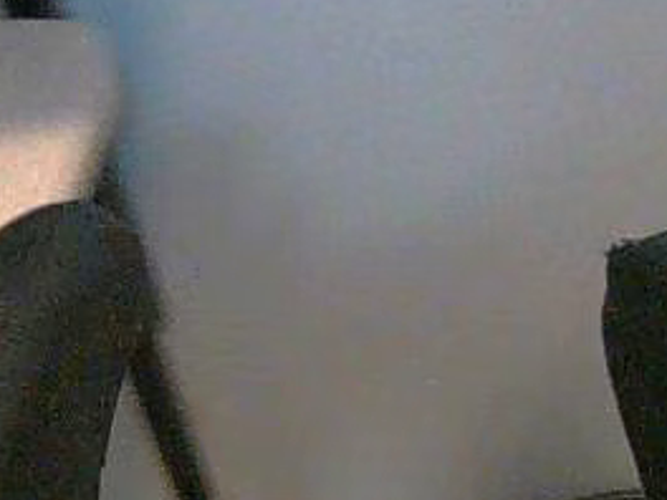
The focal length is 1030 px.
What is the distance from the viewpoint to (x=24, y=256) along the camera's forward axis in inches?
3.46

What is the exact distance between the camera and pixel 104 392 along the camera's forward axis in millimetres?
91

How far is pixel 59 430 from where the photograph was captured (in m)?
0.08

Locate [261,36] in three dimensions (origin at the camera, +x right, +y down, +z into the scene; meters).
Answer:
(-0.033, -0.098, 0.468)

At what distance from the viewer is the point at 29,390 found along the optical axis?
71mm

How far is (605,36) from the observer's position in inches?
18.49

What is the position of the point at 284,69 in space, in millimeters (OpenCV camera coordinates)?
(-23, -85, 481)

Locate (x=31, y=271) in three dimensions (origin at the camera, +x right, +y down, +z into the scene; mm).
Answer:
(-25, 2, 85)

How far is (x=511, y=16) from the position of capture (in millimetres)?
464

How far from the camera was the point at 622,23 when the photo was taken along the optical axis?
0.47 metres

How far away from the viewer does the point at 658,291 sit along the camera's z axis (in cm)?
9.0

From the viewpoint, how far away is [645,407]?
0.10 metres
